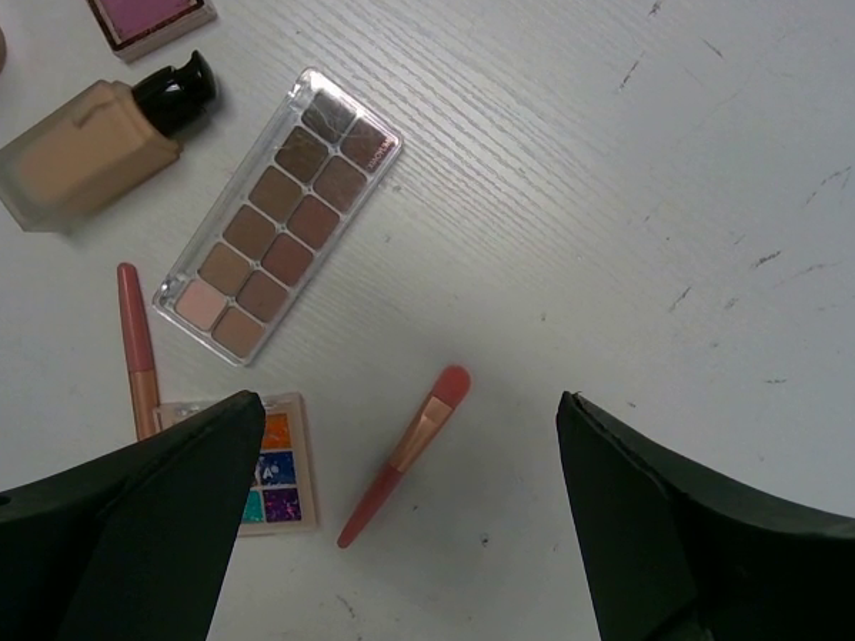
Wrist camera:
### Scanning this photo from bottom to top, which of the taupe palette located at (300, 186) or the pink palette located at (139, 22) do you reach last?
the pink palette

### If I nudge the multicolour palette located at (281, 496) away from the foundation bottle located at (107, 142), which way does it travel in the photo, left or right?
right

### If you crop this photo a little at a time from the bottom edge, which of the pink palette located at (139, 22) or the foundation bottle located at (107, 142) gets cut off first?
the foundation bottle

### If the camera panned left, would the multicolour palette located at (281, 496)'s distance from the centre of the view grow?
no

